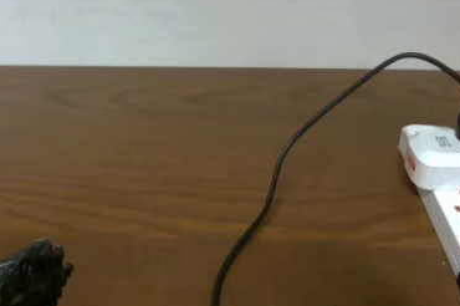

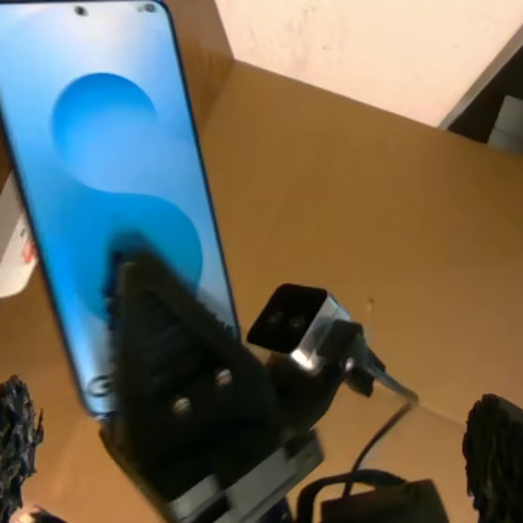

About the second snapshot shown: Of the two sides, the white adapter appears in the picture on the left.
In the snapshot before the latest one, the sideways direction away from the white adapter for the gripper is left.
